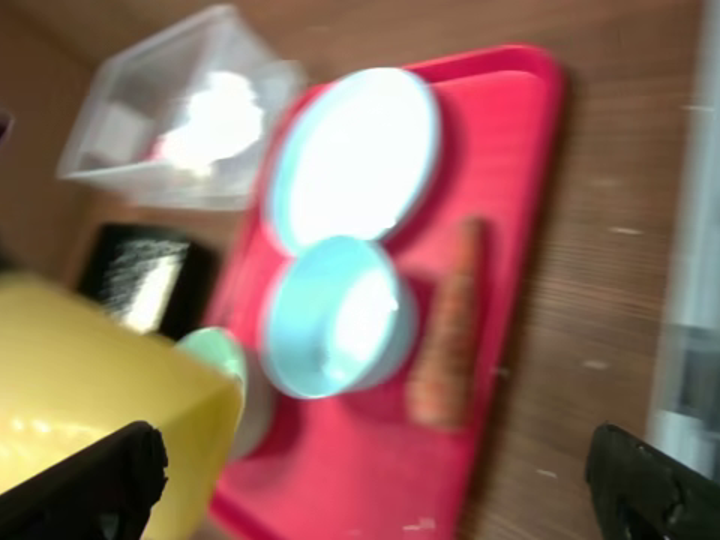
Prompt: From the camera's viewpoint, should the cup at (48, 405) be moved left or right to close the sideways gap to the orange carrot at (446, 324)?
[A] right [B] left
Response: A

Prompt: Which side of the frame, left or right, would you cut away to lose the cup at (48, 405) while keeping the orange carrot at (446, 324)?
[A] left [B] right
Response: A

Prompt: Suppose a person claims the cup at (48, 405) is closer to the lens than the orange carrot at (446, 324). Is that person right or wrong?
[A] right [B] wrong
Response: A

